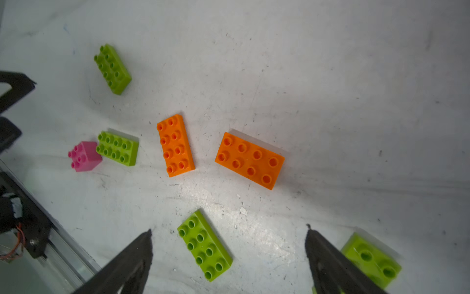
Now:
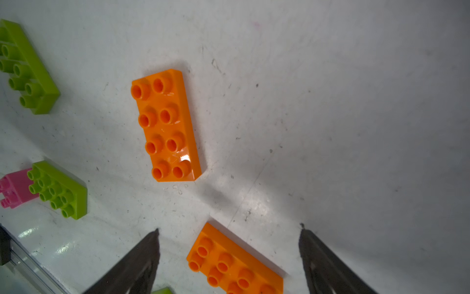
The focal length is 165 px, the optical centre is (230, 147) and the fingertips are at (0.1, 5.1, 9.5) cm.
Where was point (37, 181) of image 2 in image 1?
[102, 143]
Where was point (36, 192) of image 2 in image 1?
[101, 152]
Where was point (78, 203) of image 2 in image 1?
[132, 152]
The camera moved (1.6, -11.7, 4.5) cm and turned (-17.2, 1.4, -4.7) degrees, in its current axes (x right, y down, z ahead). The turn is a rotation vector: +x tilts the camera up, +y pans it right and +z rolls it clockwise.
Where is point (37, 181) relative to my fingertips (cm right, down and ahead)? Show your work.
Same point in image 1: (102, 143)
Lens distortion: small
Without the rotation = (102, 143) rotated by (17.2, -1.4, 4.7) degrees = (90, 79)
Disparity in y = 79 - 181 = -102 px
Pixels from centre = 79 - 147 = -68 px
Depth = (focal length · move down - pixels from centre · move ahead) / disparity = (165 · (-11.7) - (-68) · 4.5) / (-102) = (-1930.5 - (-306)) / (-102) = -1624.5 / (-102) = 15.9 cm
Right of the camera ≈ -18.7 cm
Down from the camera ≈ 3.1 cm
From the fingertips = (right, down, depth) - fingertips = (-18.7, 3.1, 15.9) - (0.1, 5.1, 9.5) = (-18.8, -2.0, 6.4) cm
Is that point where the fingertips would close? no
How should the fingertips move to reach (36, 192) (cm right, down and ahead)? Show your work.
Same point in image 1: (101, 152)
Lens distortion: small
Without the rotation = (101, 152) rotated by (17.2, -1.4, 4.7) degrees = (90, 89)
Disparity in y = 89 - 192 = -103 px
Pixels from centre = 89 - 147 = -58 px
Depth = (focal length · move down - pixels from centre · move ahead) / disparity = (165 · (-11.7) - (-58) · 4.5) / (-103) = (-1930.5 - (-261)) / (-103) = -1669.5 / (-103) = 16.2 cm
Right of the camera ≈ -19.2 cm
Down from the camera ≈ 4.2 cm
From the fingertips = (right, down, depth) - fingertips = (-19.2, 4.2, 16.2) - (0.1, 5.1, 9.5) = (-19.3, -0.9, 6.7) cm
Is that point where the fingertips would close? no
